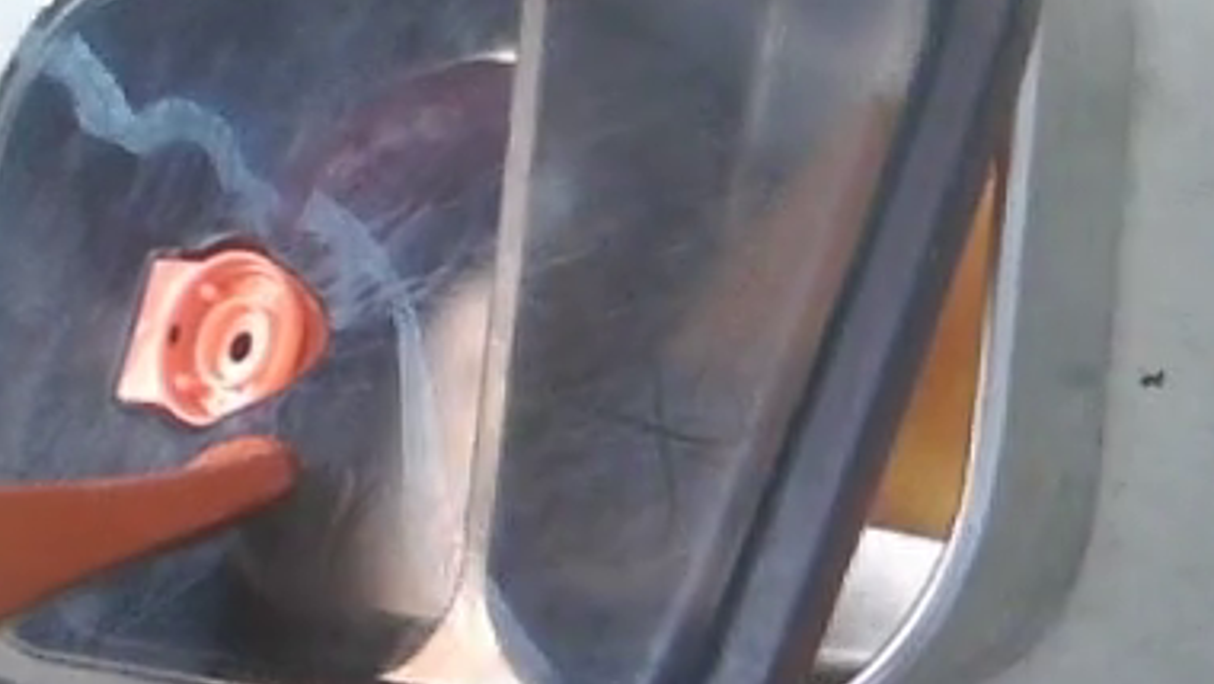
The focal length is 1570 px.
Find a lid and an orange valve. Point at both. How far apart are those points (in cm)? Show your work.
Lid: pixel (579, 171), depth ≈ 20.2 cm
Orange valve: pixel (231, 327), depth ≈ 24.3 cm
Difference across the image ≈ 5.4 cm
Depth difference = 24.3 − 20.2 = 4.1 cm
Total distance = √(difference across the image² + depth difference²) = √(5.4² + 4.1²) = 6.8 cm
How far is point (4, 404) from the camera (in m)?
0.282
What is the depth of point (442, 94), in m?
0.221
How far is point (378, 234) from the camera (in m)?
0.226
